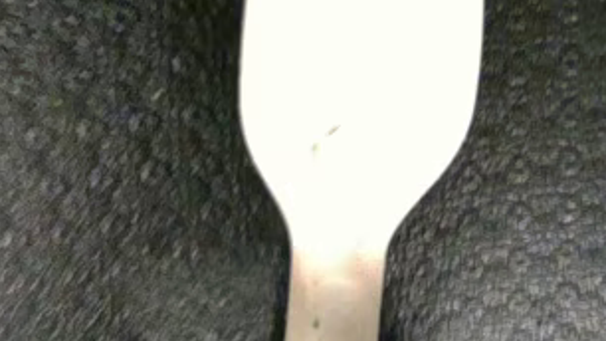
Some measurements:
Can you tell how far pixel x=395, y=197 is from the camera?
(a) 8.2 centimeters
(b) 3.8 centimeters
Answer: a
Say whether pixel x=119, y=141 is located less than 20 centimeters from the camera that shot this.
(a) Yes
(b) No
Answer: a
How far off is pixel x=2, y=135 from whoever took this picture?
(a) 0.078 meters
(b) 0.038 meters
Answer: a
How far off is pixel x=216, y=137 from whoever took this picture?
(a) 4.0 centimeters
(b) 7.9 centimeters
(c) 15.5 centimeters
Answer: b
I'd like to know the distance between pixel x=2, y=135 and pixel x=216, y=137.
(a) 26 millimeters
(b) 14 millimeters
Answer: a
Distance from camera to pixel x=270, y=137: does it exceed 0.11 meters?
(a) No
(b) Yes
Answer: a
